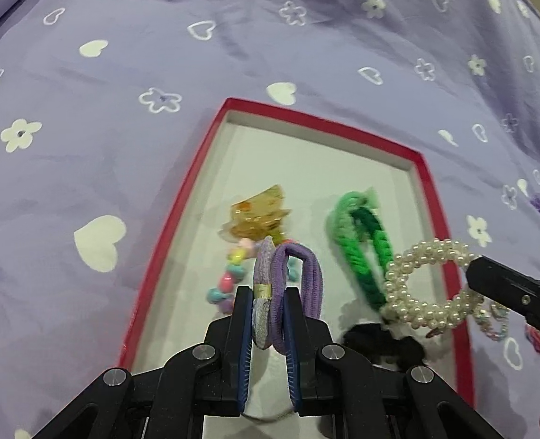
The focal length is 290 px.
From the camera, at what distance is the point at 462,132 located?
0.384 meters

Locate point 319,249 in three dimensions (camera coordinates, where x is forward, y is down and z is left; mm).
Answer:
(213, 22, -37)

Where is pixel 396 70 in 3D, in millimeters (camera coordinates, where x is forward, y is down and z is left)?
(387, -234, -199)

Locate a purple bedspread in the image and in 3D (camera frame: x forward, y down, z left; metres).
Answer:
(137, 51), at (0.277, -0.197, 0.155)

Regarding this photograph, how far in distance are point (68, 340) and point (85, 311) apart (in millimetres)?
21

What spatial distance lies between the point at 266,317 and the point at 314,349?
35 millimetres

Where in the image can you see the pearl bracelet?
(427,284)

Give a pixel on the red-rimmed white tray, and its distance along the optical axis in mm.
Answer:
[427,175], 261 mm

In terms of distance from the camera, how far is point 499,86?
406 mm

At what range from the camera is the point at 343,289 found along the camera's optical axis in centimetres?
19.7

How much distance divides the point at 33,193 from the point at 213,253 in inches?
5.78

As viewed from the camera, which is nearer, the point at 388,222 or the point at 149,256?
the point at 149,256

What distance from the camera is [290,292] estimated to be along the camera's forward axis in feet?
0.363

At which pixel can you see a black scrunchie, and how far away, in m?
[379, 339], 0.160 m

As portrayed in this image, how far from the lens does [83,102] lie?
0.222 meters

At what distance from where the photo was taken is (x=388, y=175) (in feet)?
0.934

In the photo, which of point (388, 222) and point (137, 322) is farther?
point (388, 222)

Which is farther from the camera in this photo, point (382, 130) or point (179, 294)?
point (382, 130)

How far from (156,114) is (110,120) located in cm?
4.3

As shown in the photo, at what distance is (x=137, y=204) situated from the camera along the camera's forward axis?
0.189 meters

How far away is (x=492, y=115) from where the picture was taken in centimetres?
43.7
